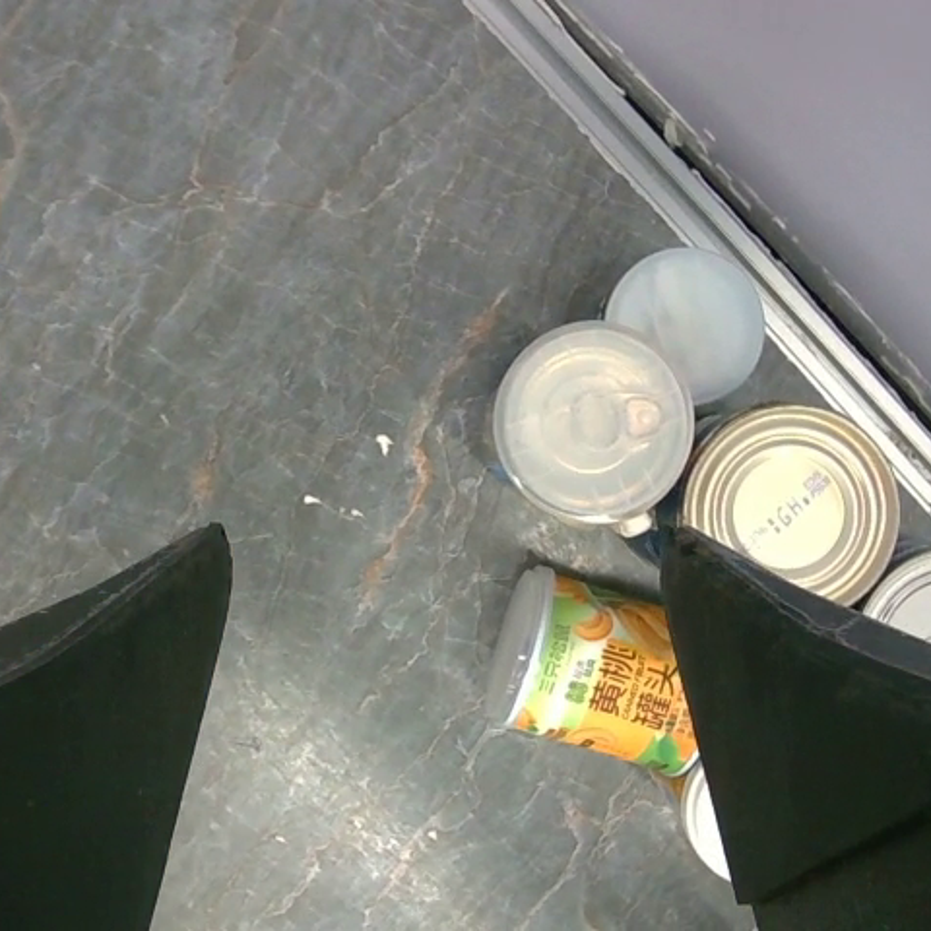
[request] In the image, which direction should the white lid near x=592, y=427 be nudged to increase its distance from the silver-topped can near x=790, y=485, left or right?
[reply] Left
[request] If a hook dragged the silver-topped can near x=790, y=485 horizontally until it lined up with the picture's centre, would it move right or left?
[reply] Left
